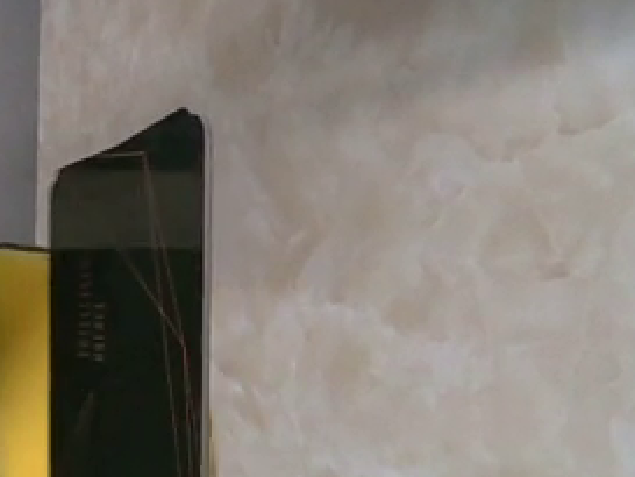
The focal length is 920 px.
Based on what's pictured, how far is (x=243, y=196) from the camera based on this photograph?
44.6cm

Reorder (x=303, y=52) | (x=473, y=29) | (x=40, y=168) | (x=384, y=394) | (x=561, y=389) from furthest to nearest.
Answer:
(x=40, y=168), (x=303, y=52), (x=384, y=394), (x=473, y=29), (x=561, y=389)

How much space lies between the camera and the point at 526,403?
0.304 m

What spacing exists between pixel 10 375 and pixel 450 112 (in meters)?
0.222

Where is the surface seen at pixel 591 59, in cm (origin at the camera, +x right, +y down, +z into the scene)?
(8.2, -5.4, 28.9)

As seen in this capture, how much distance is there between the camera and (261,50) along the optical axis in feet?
1.436

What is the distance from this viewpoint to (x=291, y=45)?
0.418 metres

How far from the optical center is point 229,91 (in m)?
0.460

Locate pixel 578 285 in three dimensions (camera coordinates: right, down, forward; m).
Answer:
(0.078, 0.014, 0.290)

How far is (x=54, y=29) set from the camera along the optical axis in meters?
0.671

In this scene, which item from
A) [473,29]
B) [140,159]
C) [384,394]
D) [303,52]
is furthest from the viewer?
[303,52]

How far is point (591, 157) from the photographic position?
0.944 ft

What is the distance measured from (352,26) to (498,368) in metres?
0.155

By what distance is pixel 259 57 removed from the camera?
43.9cm

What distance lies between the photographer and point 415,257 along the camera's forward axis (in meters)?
0.348

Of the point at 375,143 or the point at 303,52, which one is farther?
the point at 303,52

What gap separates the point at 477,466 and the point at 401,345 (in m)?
0.054

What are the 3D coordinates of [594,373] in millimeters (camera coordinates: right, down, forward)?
(81, 40, 285)

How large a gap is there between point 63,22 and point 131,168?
594 mm

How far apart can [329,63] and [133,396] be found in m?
0.301

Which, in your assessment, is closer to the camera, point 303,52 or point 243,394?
point 303,52

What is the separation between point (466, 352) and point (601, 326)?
0.055m

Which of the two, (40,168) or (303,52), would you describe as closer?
(303,52)
